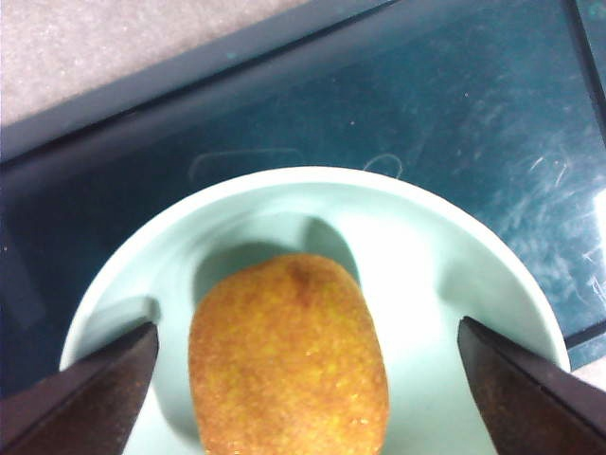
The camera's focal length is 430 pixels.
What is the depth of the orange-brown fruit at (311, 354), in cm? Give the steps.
Real size ≈ 5.3 cm
Edge pixels: (188, 354), (381, 354)
Size in the image = 381 - 188 = 193 px
Depth = focal length × real size / size in the image = 430 × 5.3 / 193 = 11.8 cm
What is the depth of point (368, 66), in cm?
15.3
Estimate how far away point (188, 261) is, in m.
0.13
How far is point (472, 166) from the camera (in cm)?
16.0
